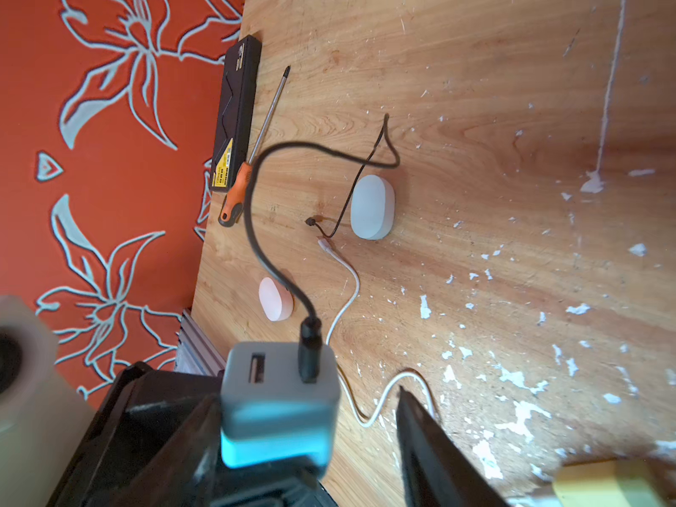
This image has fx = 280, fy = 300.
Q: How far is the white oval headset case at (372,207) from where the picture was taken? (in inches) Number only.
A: 11.1
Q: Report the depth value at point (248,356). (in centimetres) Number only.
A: 10.3
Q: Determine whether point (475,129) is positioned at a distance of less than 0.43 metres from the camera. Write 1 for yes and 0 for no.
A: 1
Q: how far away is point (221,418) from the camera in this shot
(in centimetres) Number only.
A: 9.3
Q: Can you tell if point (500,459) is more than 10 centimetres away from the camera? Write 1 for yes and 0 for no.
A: 1
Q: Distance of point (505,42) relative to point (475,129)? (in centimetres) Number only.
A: 6.3
